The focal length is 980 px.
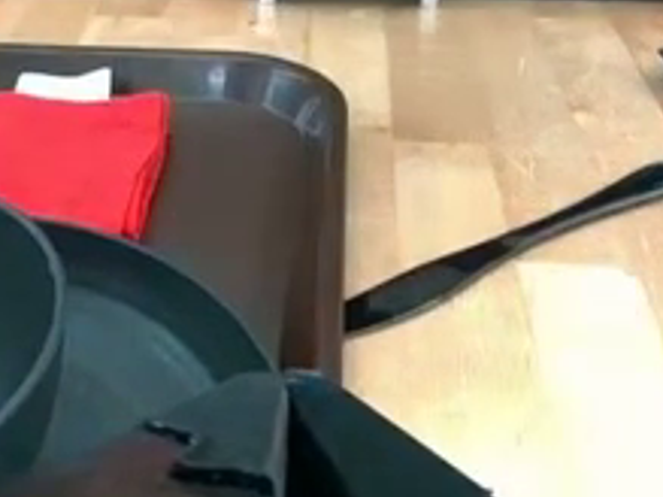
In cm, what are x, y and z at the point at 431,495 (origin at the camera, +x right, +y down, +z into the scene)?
(0.7, 1.9, 7.7)

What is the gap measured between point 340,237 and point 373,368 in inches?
2.40

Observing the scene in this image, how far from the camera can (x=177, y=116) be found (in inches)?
20.06

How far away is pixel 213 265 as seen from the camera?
1.333 ft

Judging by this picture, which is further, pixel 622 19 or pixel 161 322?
pixel 622 19

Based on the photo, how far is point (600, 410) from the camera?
0.358 metres

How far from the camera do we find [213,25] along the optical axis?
24.56 inches

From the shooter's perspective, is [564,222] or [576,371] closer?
[576,371]

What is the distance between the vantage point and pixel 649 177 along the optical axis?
1.602 feet

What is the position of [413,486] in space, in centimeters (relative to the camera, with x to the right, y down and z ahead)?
(0.6, 1.8, 7.8)

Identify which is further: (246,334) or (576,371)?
(576,371)

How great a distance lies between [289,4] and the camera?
0.657 m

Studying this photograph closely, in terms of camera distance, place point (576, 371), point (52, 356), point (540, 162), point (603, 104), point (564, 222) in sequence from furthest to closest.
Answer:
point (603, 104), point (540, 162), point (564, 222), point (576, 371), point (52, 356)

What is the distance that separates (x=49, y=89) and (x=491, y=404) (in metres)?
0.276

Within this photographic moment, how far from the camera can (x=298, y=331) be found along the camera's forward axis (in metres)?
0.362

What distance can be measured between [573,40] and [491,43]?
50 mm

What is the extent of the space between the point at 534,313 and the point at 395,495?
1.085 ft

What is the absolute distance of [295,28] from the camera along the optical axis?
24.55 inches

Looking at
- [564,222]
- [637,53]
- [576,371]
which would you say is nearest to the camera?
[576,371]

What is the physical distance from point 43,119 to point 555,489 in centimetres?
29.0

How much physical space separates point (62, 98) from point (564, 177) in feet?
0.811

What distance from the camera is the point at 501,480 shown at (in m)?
0.327

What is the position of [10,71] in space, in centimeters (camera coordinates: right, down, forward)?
(-17.6, -9.8, 51.9)
